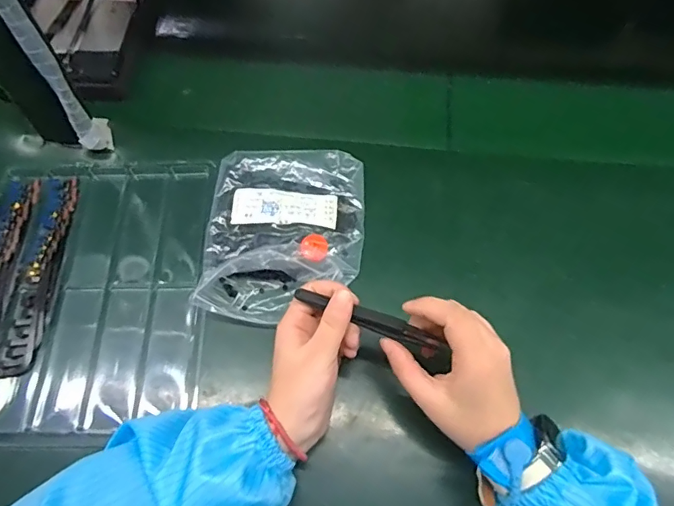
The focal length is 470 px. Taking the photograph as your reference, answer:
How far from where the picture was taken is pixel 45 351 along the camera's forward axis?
38.9 cm

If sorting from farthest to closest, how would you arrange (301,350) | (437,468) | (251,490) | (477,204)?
(477,204) > (437,468) > (301,350) > (251,490)

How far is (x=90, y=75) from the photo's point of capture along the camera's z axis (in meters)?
0.515

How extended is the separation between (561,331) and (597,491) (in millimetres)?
139

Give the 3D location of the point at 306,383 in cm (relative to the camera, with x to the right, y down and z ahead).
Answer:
(-2.1, 8.8, 31.5)

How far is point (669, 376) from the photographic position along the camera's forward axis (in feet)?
1.329

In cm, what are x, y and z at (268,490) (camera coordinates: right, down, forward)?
(-4.4, 15.1, 29.8)

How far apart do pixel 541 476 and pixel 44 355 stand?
0.392 metres

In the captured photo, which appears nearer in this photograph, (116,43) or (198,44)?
(116,43)

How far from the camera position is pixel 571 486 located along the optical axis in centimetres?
31.1

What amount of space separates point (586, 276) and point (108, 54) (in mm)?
549

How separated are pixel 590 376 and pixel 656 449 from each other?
6.7 centimetres

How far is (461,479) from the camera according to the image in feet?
1.192

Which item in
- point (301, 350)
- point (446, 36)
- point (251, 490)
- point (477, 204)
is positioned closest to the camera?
point (251, 490)

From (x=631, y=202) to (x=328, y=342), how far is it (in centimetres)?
34.1

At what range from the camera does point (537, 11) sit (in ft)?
3.316

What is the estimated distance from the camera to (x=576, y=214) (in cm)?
46.2

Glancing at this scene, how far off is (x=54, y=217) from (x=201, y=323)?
191 mm

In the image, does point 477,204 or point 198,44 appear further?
point 198,44

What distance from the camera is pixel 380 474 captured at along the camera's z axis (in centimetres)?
35.8

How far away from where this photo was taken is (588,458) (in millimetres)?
326

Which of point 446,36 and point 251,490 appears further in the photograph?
point 446,36

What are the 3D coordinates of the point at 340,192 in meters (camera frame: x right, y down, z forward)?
(0.002, -0.058, 0.456)
